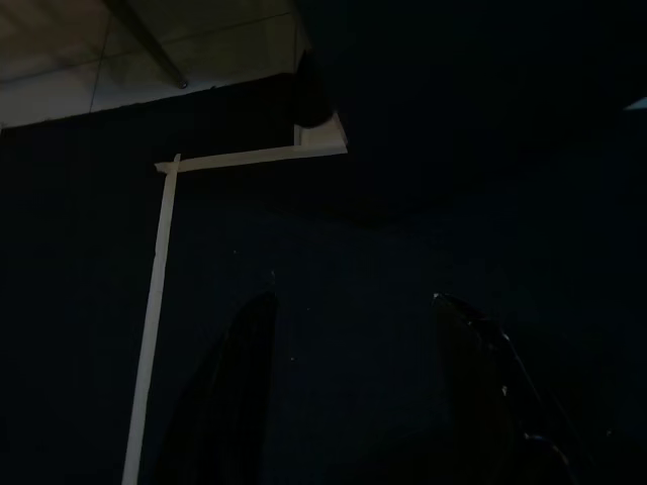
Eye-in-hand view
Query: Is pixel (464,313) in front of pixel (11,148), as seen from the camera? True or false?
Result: true
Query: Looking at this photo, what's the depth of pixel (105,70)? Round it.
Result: 35 inches
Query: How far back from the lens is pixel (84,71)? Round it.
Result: 35 inches
